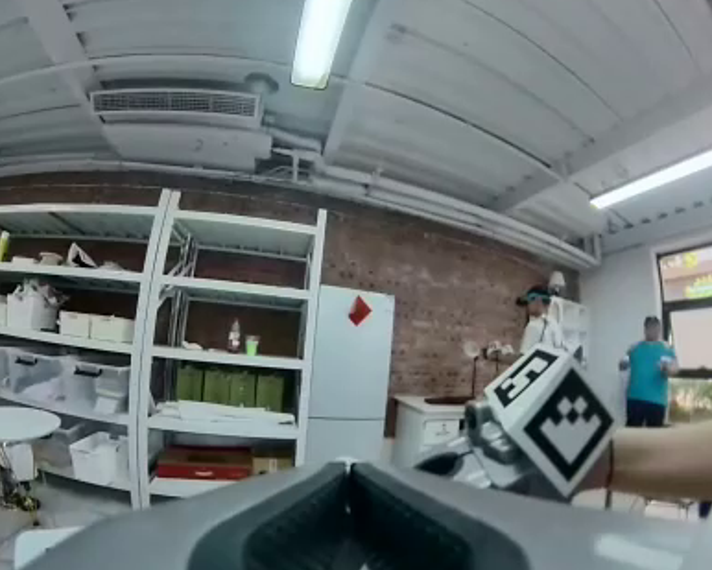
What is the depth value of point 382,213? 2.771 meters from the camera.
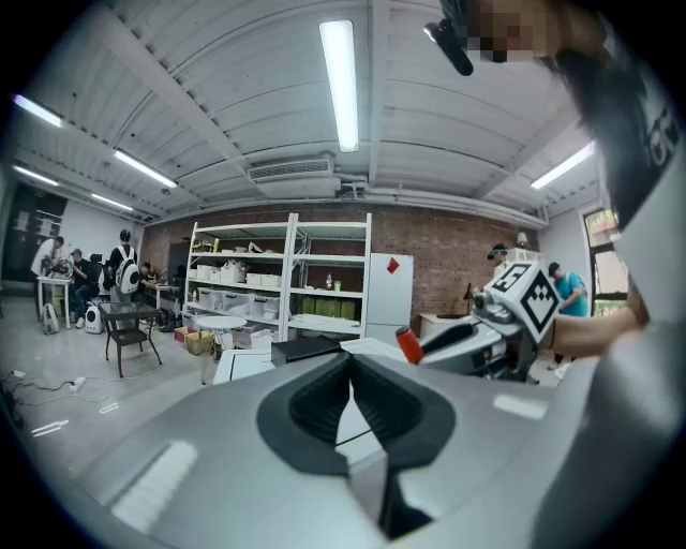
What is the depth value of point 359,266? 2.463 meters from the camera.
